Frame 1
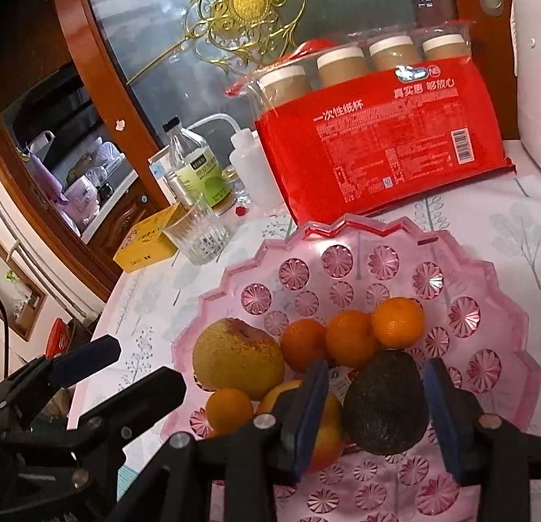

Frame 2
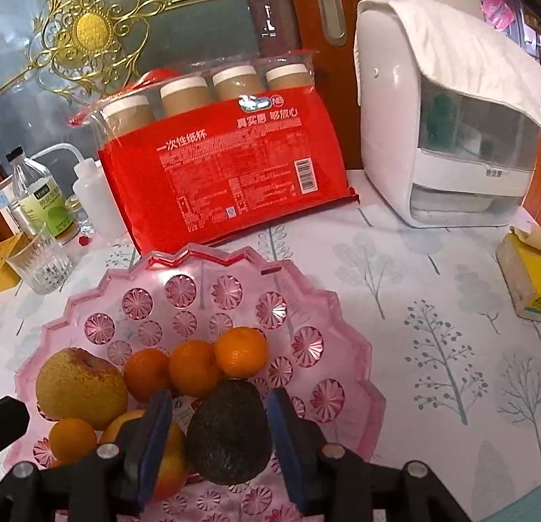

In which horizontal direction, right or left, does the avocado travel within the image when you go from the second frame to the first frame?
right
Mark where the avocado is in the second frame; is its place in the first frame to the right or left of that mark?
right
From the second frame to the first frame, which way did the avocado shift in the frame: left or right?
right
